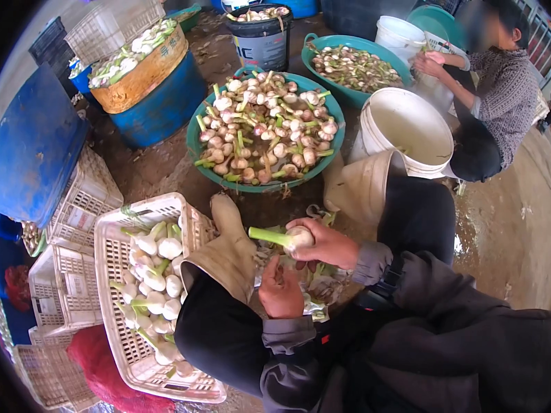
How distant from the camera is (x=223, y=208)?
25.26 inches

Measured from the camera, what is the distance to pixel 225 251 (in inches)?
18.77

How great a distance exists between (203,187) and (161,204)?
30.1cm

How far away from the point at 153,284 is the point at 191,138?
475 millimetres

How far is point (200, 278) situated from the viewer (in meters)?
0.395

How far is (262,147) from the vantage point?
661 millimetres

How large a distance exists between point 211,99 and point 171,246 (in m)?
0.553

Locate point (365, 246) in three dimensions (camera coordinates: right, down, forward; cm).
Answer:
(14.6, 6.6, 31.7)

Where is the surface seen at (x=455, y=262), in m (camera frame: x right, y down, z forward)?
(0.736, 0.230, 0.609)

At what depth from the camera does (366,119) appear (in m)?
0.484

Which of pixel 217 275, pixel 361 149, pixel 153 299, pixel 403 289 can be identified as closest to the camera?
pixel 403 289

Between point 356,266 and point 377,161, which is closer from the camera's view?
point 356,266

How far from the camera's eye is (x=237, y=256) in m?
0.524

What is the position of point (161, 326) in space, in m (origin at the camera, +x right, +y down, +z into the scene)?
(-0.296, 0.300, 0.413)

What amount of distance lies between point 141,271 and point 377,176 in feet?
2.071

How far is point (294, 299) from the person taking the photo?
0.304 meters

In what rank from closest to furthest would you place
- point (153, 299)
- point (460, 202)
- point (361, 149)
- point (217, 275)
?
1. point (217, 275)
2. point (153, 299)
3. point (361, 149)
4. point (460, 202)

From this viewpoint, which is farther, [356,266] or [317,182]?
[317,182]

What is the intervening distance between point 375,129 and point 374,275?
0.354 m

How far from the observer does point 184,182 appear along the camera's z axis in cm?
76.9

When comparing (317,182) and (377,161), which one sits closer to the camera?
(377,161)

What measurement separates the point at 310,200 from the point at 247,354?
0.531 m

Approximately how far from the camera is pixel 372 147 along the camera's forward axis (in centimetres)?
48.8
